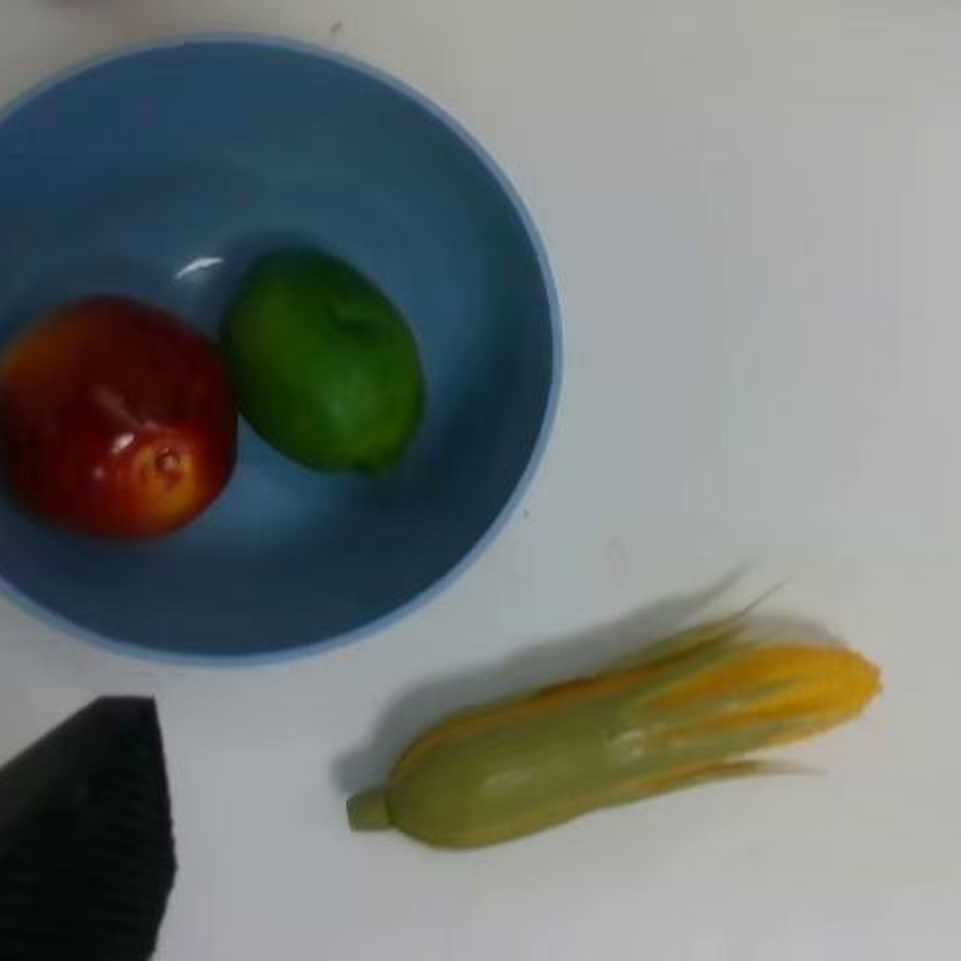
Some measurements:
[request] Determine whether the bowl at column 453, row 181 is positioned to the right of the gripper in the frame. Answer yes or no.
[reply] No.
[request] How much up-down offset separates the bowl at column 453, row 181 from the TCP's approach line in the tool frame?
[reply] Jog 9 mm up.
